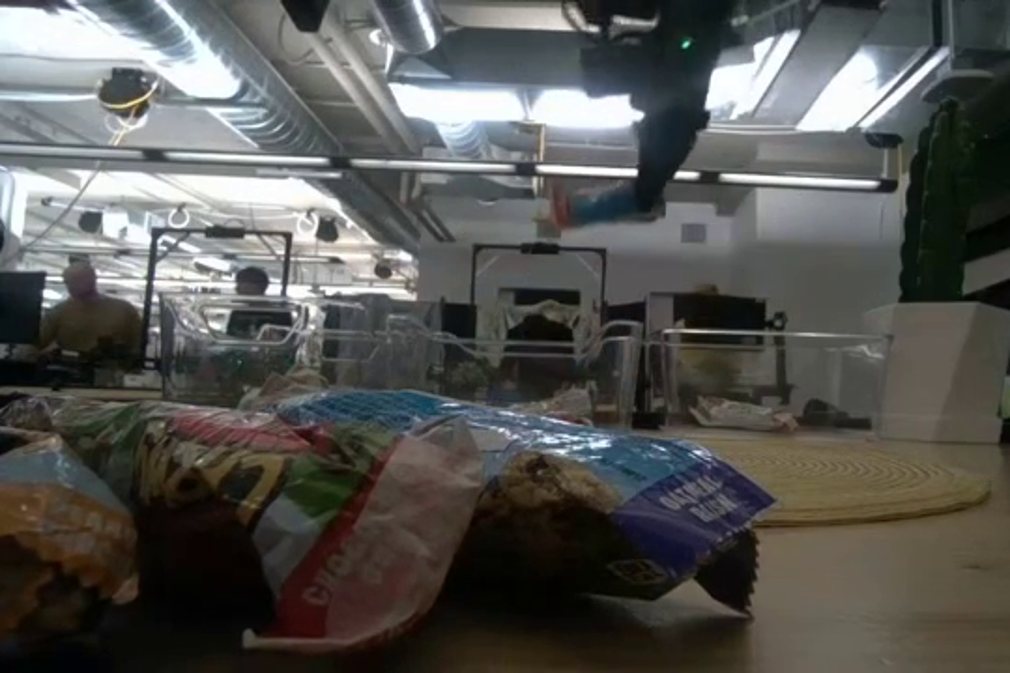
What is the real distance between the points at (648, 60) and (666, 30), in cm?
2.8
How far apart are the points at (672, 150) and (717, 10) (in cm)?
11.2
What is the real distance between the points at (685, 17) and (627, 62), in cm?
5.6
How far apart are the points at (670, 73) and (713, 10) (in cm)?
9.6
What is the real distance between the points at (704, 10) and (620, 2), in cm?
7.6
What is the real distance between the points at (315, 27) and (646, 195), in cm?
29.9
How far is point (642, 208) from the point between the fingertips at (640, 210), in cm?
0.8
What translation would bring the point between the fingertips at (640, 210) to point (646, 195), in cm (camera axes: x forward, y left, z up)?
-1.4, -0.4, 1.0
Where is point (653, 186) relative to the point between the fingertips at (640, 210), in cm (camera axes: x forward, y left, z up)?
-1.8, -1.0, 1.7
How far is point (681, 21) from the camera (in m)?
0.488
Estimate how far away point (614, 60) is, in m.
0.486
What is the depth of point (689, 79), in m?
0.435
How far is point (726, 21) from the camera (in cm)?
49.8
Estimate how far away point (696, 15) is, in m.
0.485
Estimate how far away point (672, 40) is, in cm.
49.3
